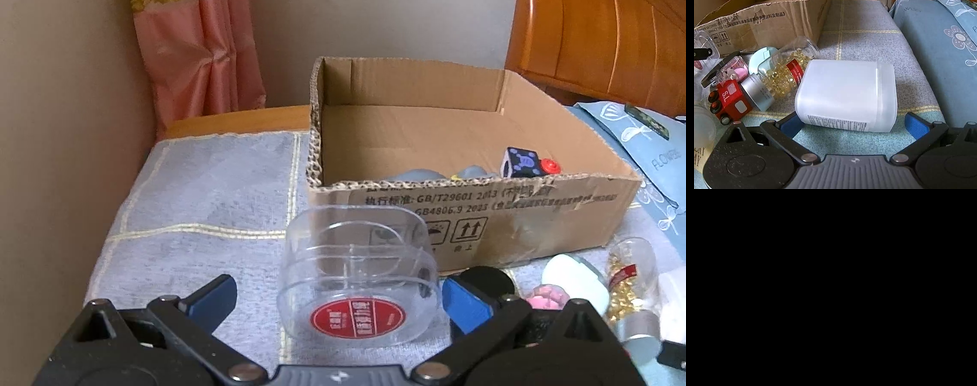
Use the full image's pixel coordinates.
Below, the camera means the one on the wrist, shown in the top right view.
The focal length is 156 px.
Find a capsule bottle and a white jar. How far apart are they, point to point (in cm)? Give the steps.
Capsule bottle: at (785, 71), depth: about 14.9 cm
White jar: at (846, 94), depth: about 12.5 cm
Gap across the image: about 6.7 cm
Depth gap = 14.9 - 12.5 = 2.4 cm
Distance = sqrt(gap across the image^2 + depth gap^2) = sqrt(6.7^2 + 2.4^2) = 7.1 cm
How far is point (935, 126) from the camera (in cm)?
8.3
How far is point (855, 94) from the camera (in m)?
0.124
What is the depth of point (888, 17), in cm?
30.1
